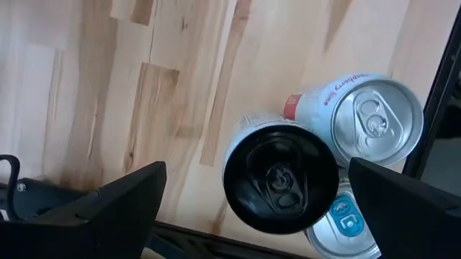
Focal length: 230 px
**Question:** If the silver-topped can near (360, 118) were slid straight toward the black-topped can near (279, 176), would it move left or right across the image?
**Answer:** left

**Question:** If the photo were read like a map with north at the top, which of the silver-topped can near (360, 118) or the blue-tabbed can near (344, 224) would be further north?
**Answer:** the silver-topped can

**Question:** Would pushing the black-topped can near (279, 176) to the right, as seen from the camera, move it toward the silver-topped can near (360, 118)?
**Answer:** yes

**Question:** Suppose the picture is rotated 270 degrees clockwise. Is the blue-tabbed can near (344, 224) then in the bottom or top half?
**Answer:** top

